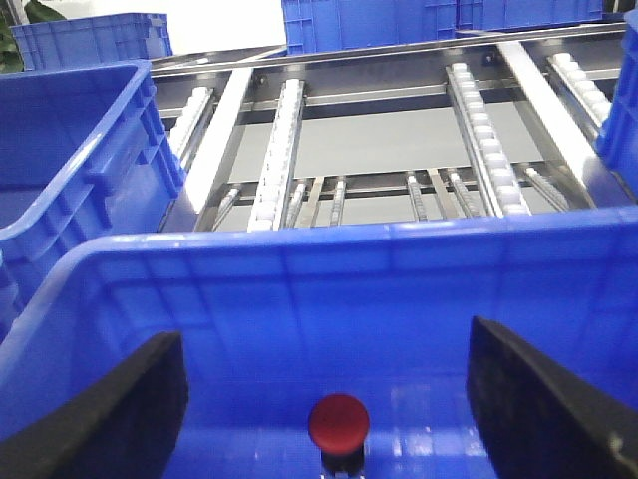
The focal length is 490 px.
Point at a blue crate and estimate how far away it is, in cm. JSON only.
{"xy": [81, 42], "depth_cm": 155.7}
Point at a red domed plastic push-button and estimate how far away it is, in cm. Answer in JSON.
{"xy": [340, 419], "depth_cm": 30.9}
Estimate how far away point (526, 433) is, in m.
0.088
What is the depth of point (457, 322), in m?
0.354
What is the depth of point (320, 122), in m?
0.954
